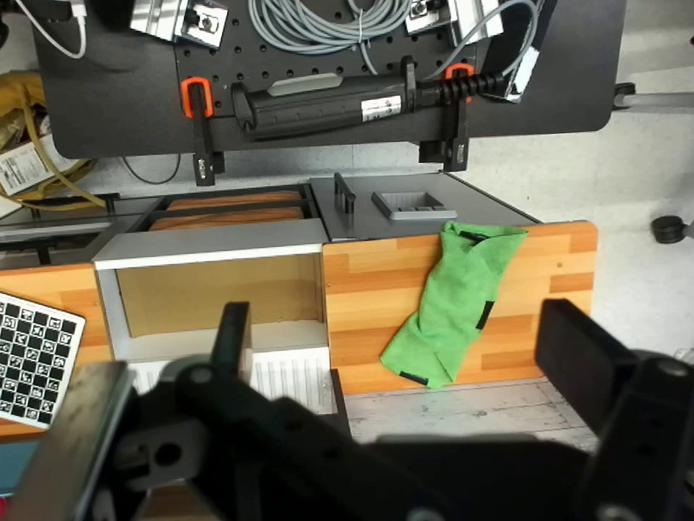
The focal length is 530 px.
[request] I'm trying to tell which is farther from the camera, the black table seen at <119, 108> or pixel <201, 457>.
[reply] the black table seen at <119, 108>
[request] Measured from the camera, is pixel <245, 195> farther than pixel <506, 114>?
[reply] yes
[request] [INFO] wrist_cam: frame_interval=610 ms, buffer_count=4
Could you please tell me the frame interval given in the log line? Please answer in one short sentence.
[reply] The frame interval is 610 ms.
[request] quick q: pixel <658, 254> farther from cam than pixel <189, 161>?
[reply] yes
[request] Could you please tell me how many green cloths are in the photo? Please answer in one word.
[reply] One
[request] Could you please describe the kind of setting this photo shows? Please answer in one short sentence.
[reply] It looks like an indoor workshop or lab with work surfaces, cables and equipment.
[request] What is the depth value of pixel <520, 343> in cm?
[reply] 80.3 centimetres
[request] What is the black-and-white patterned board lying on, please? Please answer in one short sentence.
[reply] The patterned board is lying on a wooden surface.
